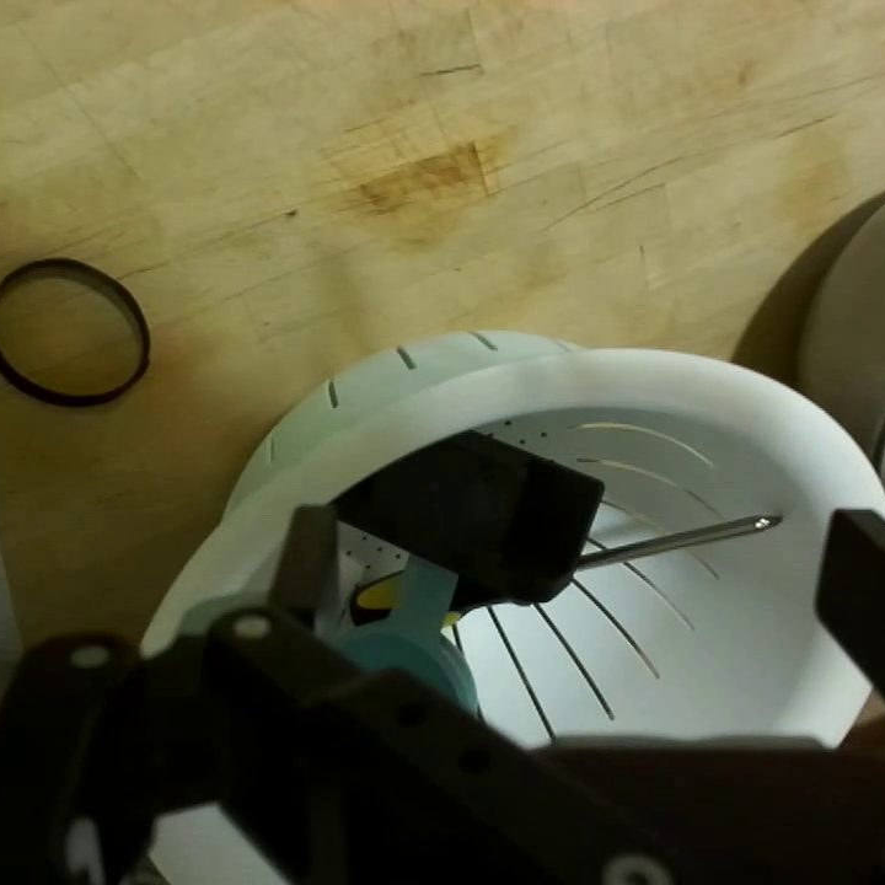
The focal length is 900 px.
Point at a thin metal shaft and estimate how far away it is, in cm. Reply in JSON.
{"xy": [740, 526], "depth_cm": 33.1}
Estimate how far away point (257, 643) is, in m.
0.111
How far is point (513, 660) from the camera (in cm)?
44.1
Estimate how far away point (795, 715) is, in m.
0.350
